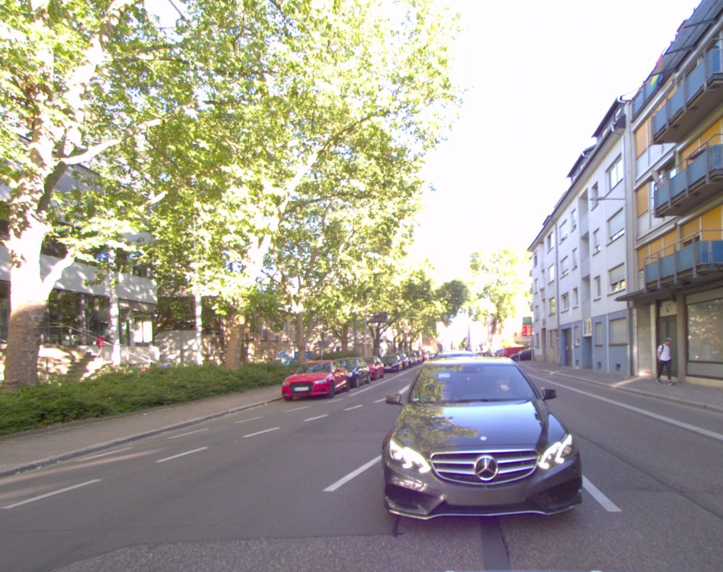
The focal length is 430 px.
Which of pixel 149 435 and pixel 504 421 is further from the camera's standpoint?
pixel 149 435

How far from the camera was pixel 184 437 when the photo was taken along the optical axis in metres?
10.4

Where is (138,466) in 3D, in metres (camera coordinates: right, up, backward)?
(-3.56, -3.01, -7.62)

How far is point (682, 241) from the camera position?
1467 cm

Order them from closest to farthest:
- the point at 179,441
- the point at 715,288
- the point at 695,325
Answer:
the point at 179,441 < the point at 715,288 < the point at 695,325

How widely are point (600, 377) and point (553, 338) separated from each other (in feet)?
58.0

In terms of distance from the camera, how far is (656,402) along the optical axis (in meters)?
11.4

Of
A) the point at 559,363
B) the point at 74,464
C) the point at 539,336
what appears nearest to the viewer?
the point at 74,464

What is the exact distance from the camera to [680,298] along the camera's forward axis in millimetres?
14489

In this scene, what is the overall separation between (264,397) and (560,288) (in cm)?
2574

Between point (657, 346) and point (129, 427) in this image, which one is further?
point (657, 346)

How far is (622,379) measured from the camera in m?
17.8

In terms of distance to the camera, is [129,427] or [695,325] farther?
[695,325]

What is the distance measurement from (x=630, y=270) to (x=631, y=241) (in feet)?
4.44

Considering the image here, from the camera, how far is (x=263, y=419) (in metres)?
12.5

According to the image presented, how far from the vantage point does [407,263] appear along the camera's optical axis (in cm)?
3642

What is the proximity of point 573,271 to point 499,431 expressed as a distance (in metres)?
29.3

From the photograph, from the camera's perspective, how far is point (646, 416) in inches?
353

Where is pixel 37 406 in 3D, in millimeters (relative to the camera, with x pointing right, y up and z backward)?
(-6791, -2701, -10686)

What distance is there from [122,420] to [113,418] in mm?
296

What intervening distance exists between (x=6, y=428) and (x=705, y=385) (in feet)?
61.8

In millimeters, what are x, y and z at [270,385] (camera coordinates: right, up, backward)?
(-4076, -4726, -21214)

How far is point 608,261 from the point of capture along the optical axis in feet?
73.1
